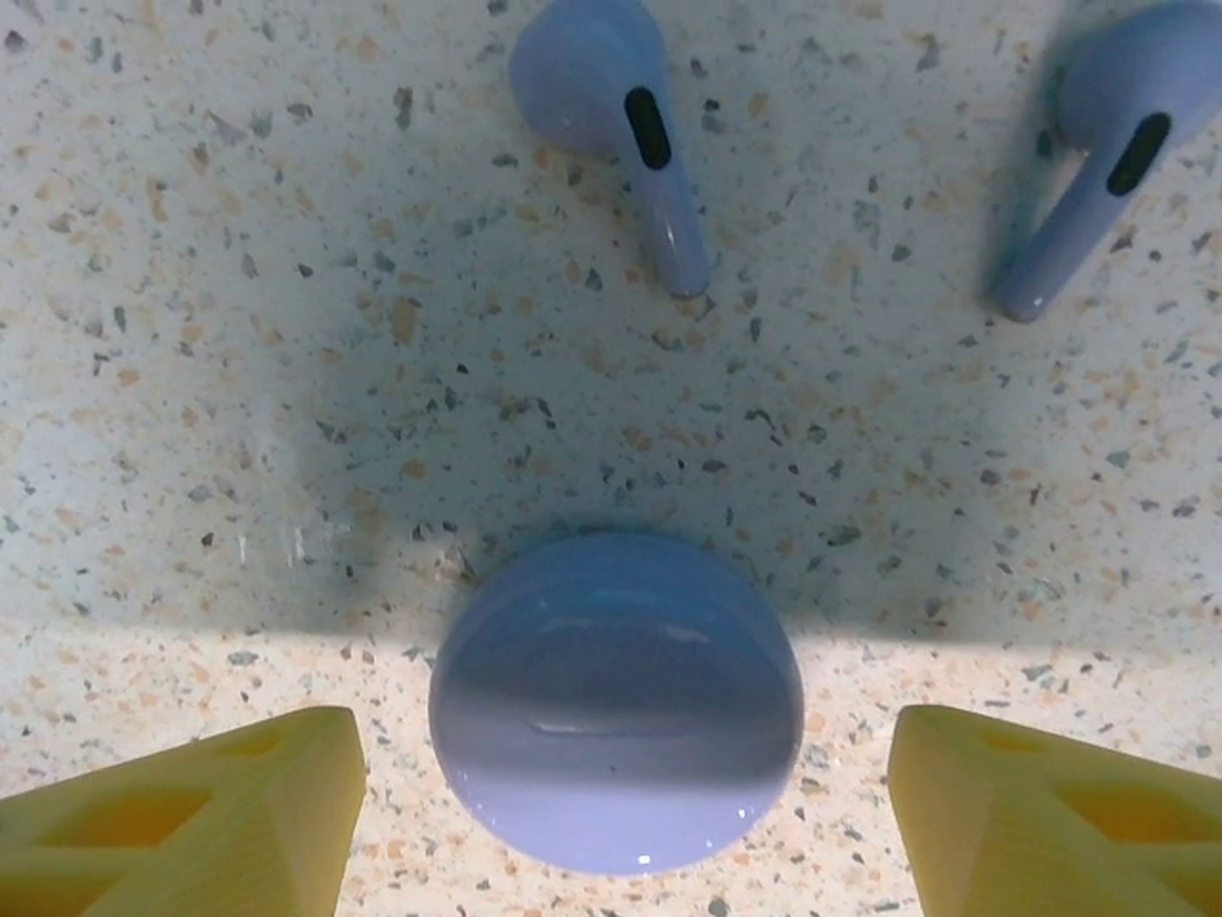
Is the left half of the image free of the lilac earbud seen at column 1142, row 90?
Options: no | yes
yes
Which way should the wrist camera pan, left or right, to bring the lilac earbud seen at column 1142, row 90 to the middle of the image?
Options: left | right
right
